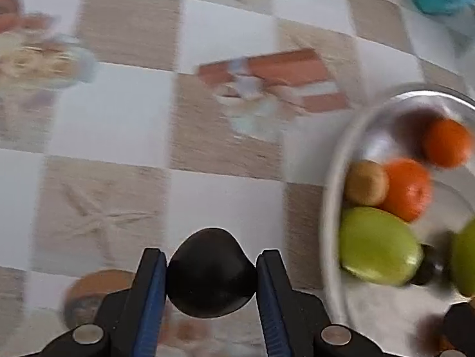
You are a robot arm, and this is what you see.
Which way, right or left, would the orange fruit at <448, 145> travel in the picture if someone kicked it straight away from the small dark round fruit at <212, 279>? right
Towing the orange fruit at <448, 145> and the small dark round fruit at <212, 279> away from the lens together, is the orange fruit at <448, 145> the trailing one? no
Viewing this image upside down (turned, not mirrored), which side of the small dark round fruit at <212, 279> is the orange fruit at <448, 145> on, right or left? left
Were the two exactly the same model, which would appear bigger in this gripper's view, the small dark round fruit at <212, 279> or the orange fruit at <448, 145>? the small dark round fruit
